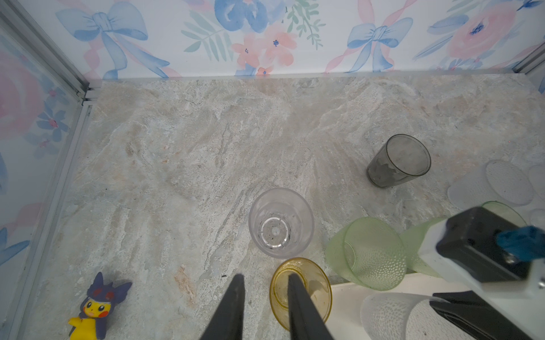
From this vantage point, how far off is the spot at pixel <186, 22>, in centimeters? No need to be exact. 37 cm.
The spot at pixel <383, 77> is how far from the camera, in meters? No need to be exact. 0.50 m.
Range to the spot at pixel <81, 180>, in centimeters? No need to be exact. 34 cm.
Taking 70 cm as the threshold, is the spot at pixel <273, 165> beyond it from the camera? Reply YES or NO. NO.
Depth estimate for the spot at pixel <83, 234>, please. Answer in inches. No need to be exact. 12 in.
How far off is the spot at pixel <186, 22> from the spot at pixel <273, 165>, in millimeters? 313 mm.
